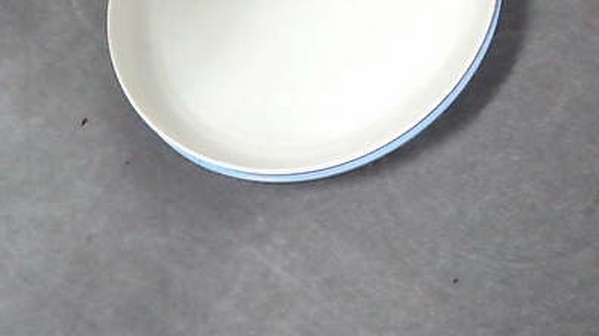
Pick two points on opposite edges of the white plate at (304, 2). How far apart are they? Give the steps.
Real size ~ 20.4 cm
Edges: (108, 10), (498, 10)
Size in pixels = 498 - 108 = 390 px
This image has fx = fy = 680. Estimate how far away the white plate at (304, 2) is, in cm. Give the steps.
Distance = focal length * real size / size in pixels = 680 * 20.4 / 390 = 35.6 cm
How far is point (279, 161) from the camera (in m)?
0.343
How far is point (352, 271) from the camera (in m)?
0.327
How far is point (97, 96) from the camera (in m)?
0.413
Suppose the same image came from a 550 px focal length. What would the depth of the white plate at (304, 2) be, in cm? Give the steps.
Distance = focal length * real size / size in pixels = 550 * 20.4 / 390 = 28.8 cm
